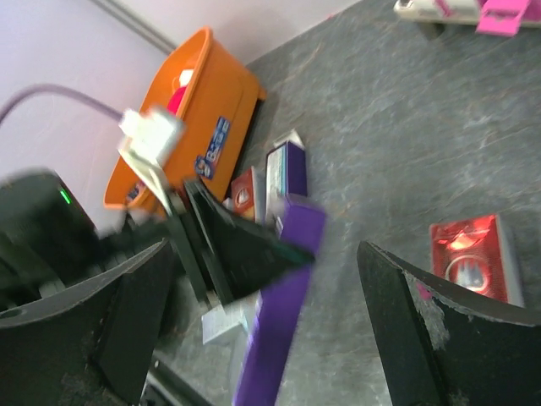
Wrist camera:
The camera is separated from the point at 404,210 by 37 centimeters.
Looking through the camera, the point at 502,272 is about 25 centimeters away.
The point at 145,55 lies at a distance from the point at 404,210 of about 75 centimeters.
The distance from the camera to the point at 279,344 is 29 centimeters.
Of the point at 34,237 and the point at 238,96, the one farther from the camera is the point at 238,96.
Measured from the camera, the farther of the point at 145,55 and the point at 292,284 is the point at 145,55.
